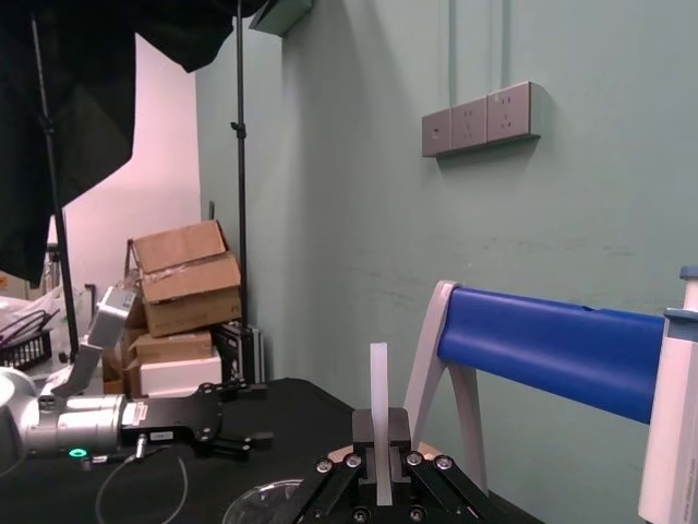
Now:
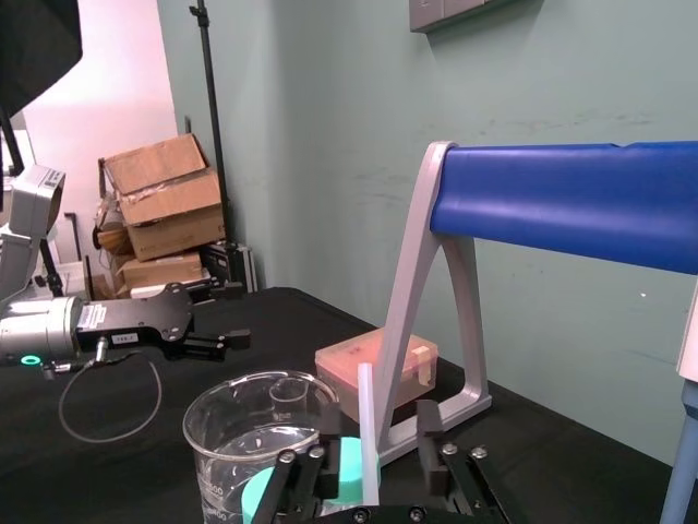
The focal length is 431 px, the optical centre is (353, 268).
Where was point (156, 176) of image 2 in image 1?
[179, 257]
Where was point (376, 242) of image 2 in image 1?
[385, 337]
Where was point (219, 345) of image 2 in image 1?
[245, 447]
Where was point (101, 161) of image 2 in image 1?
[130, 241]
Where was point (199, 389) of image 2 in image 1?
[215, 483]
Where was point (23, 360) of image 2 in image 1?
[71, 453]
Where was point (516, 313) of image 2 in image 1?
[518, 418]
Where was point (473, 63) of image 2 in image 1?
[478, 188]
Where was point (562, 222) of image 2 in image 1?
[547, 365]
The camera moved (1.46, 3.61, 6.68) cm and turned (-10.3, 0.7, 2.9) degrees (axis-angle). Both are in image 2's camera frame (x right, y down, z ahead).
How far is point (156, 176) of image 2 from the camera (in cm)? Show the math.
Same point in image 1: (179, 257)
Lens distortion: small
With the camera's turn undone = (179, 257) rotated by (10.3, -0.7, -2.9) degrees = (167, 187)
Shift in x = 167 - 156 = 11 px
Pixels from centre = 167 - 353 = -186 px
Depth = (focal length * move right - pixels from centre * move ahead) / shift = (431 * 1.46 - (-186) * 6.68) / 11 = (629.26 - (-1242.48)) / 11 = 1871.74 / 11 = 170.2 cm
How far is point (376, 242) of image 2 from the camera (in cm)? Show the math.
Same point in image 1: (385, 337)
Lens distortion: small
With the camera's turn undone = (385, 337) rotated by (10.3, -0.7, -2.9) degrees = (381, 257)
Shift in y = 257 - 242 = 15 px
Pixels from centre = 257 - 268 = -11 px
Depth = (focal length * move down - pixels from centre * move ahead) / shift = (431 * 3.61 - (-11) * 6.68) / 15 = (1555.91 - (-73.48)) / 15 = 1629.39 / 15 = 108.6 cm
